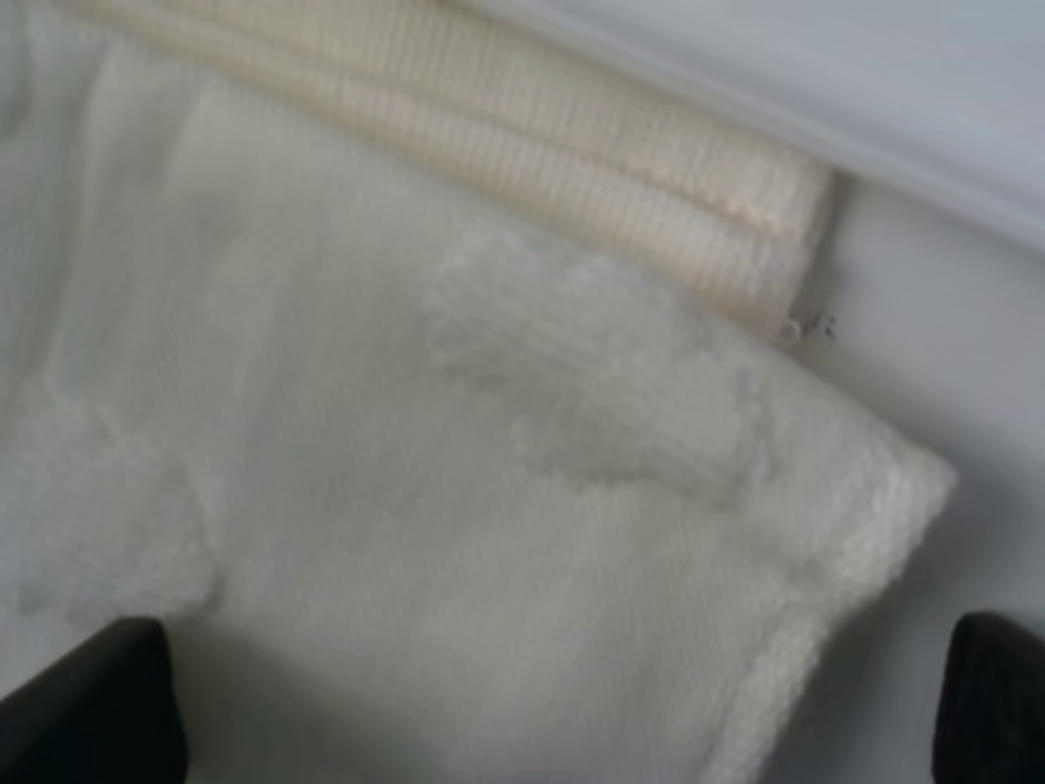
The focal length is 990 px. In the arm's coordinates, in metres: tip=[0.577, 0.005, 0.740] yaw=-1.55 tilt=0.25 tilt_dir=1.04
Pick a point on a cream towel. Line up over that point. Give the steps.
Cream towel: at (459, 539)
Spot straight below the gripper: (547, 642)
Gap right in the picture: about -0.010 m
Gap up in the picture: about 0.013 m
Picture right, in the arm's axes = (cos(yaw), sin(yaw)) = (cos(-1.55), sin(-1.55)) = (0.021, -1.000)
Picture up, in the arm's axes = (-sin(yaw), cos(yaw)) = (1.000, 0.021)
Move = gap right * picture right + gap up * picture up = -0.010 * (0.021, -1.000) + 0.013 * (1.000, 0.021) = (0.013, 0.010) m
Target = tip + move = (0.577, 0.005) + (0.013, 0.010) = (0.590, 0.015) m
Length of the move = sqrt(0.013^2 + 0.010^2) = 0.016 m
Lined up before the move (within 0.02 m)? 0.016 < 0.02, so yes
